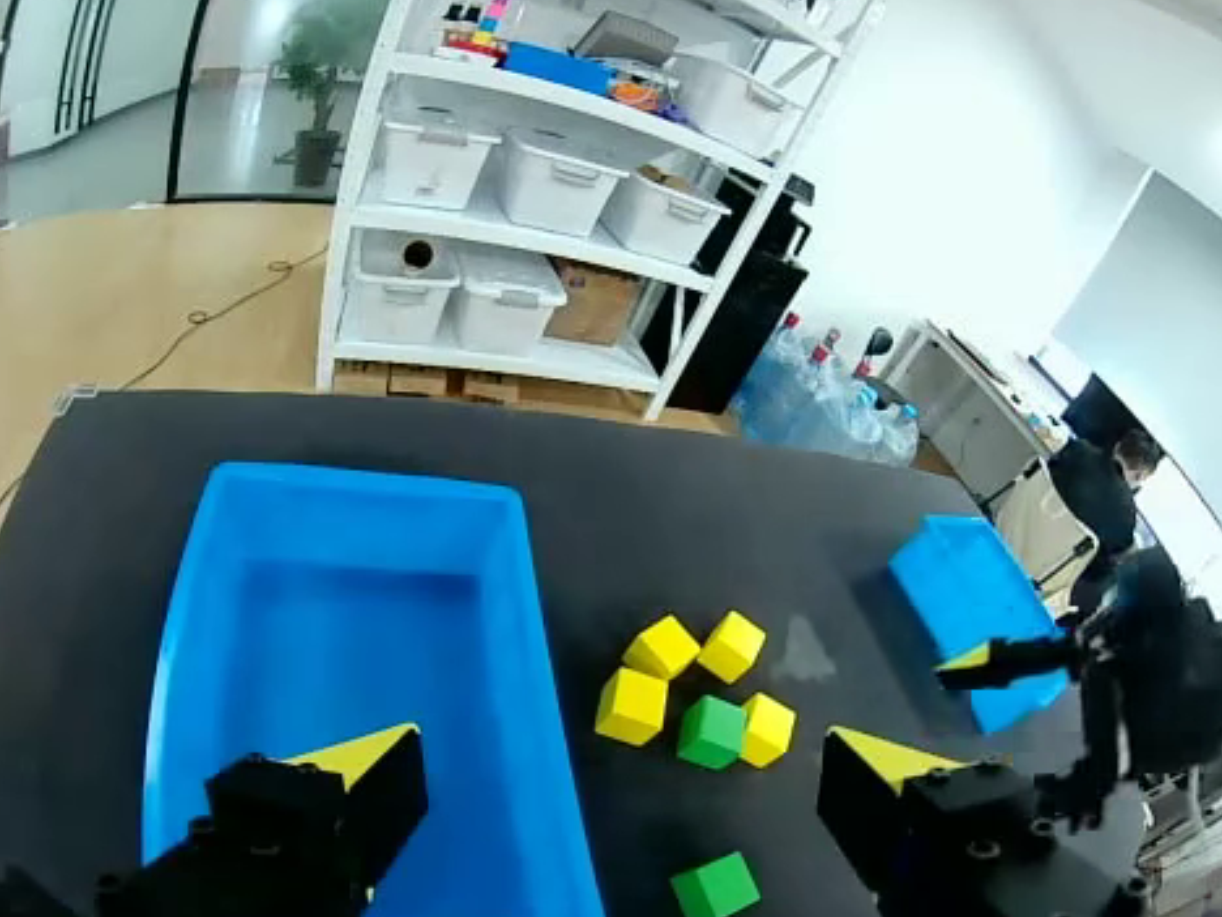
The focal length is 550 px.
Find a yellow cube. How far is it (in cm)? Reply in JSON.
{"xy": [633, 698], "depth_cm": 29.0}
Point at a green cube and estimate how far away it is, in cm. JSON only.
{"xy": [714, 889], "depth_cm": 22.7}
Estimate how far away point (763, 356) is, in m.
1.995
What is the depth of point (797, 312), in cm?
217.3
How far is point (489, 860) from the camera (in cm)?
22.6
